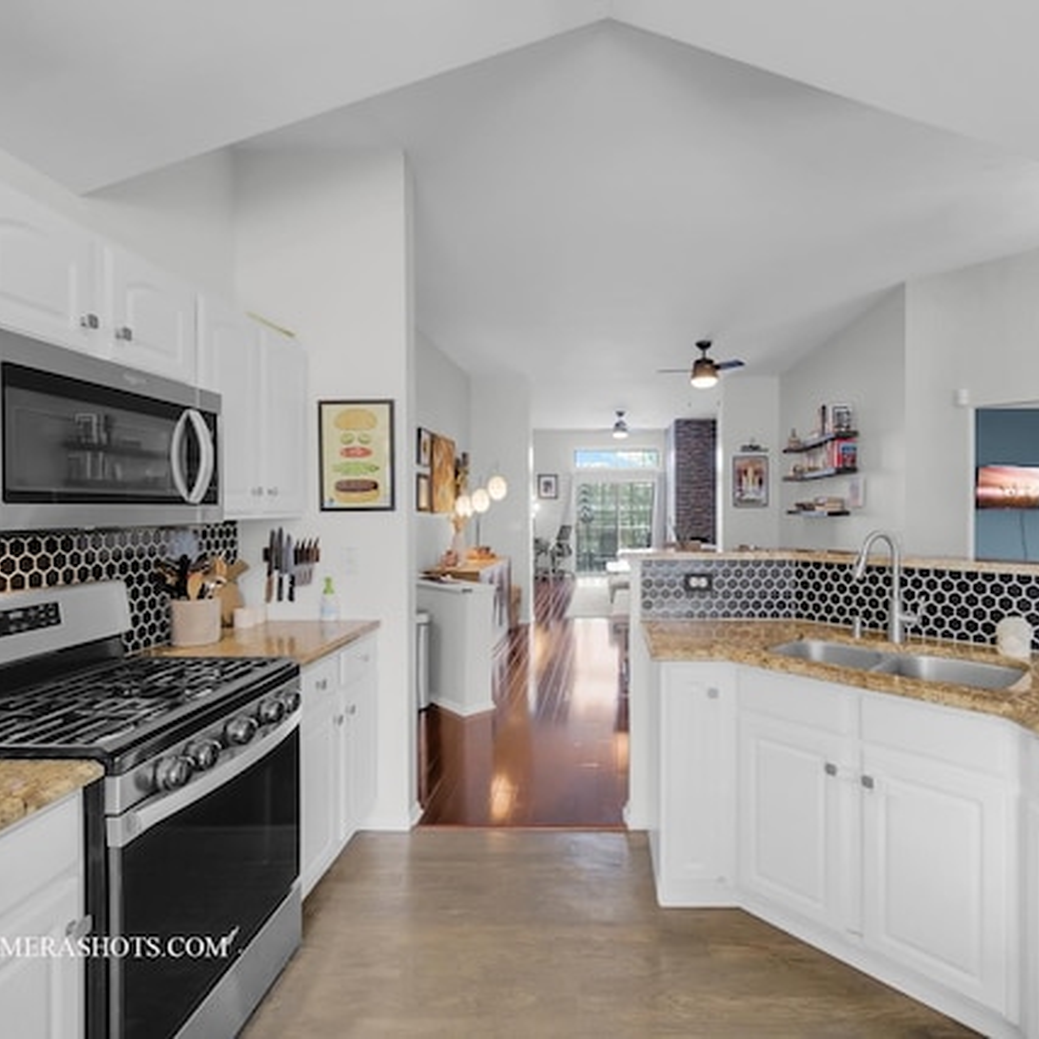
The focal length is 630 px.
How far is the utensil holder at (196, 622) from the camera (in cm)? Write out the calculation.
Edge pixels: (170, 623), (221, 623)
True size ≈ 18.2 cm
Apparent size = 221 - 170 = 51 px
Distance from the camera = focal length × true size / apparent size = 630 × 18.2 / 51 = 224.8 cm
